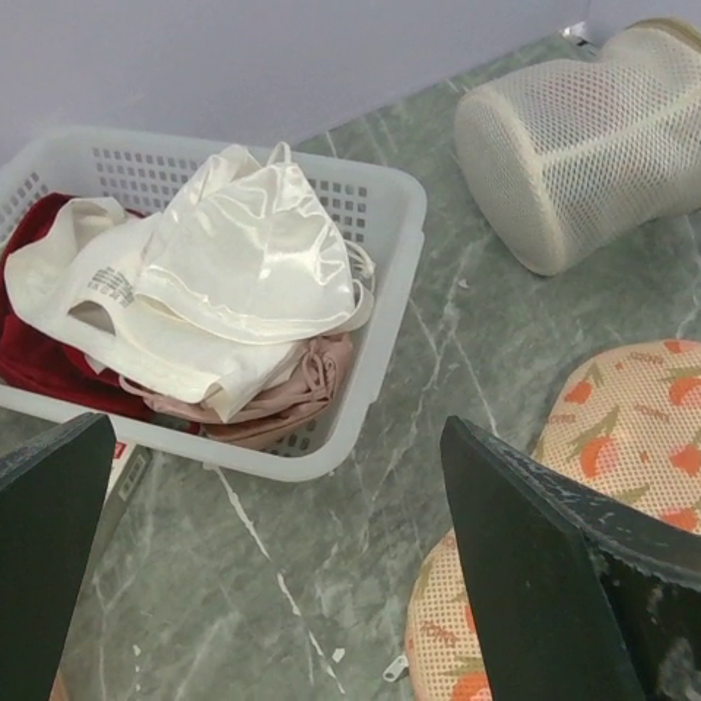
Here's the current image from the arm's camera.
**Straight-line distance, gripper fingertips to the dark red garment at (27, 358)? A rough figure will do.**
39 centimetres

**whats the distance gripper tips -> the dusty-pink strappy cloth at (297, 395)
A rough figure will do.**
28 centimetres

